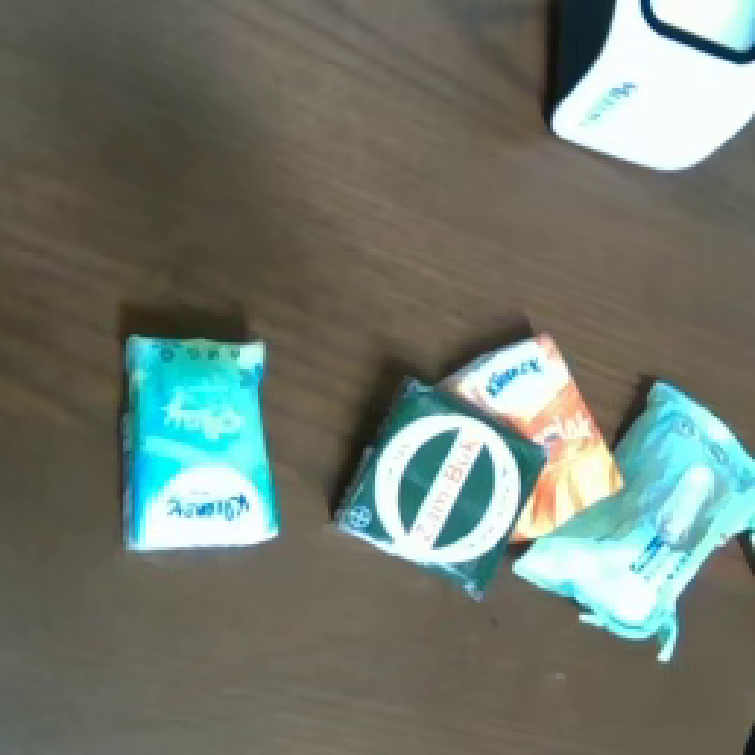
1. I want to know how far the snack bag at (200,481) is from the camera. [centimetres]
33.0 cm.
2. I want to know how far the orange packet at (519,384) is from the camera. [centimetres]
38.9 cm.
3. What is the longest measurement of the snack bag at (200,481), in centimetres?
7.2 cm.
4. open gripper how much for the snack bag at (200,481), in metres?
0.049 m.
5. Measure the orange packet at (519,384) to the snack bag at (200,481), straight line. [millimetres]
143 mm.
